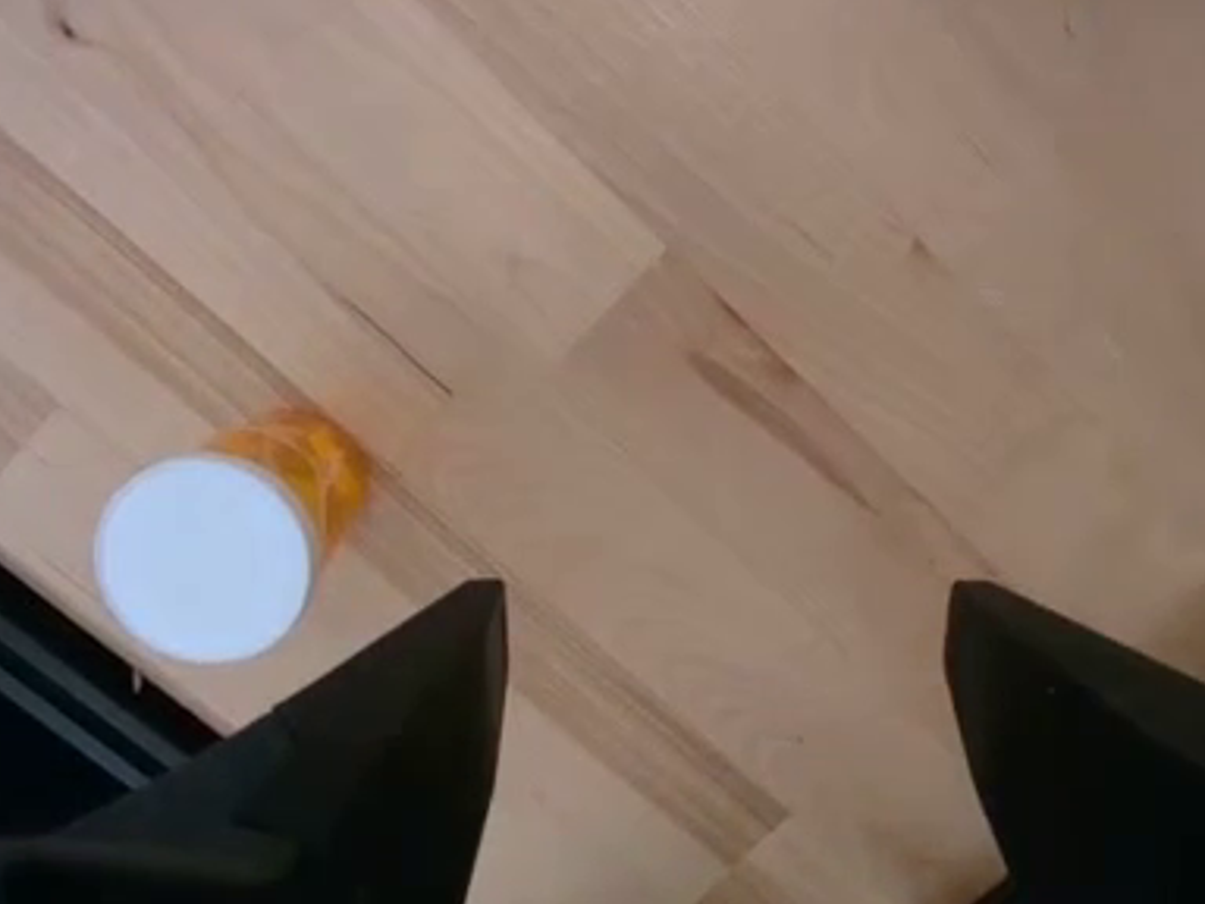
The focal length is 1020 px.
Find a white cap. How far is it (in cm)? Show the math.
Pixel: (202, 538)
Edge pixels: (95, 558), (312, 558)
Size in the image = 312 - 95 = 217 px
Actual size: about 4.5 cm
Depth = focal length * actual size / size in the image = 1020 * 4.5 / 217 = 21.2 cm
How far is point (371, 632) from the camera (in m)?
0.289
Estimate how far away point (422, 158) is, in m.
0.257
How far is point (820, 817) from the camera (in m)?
0.310
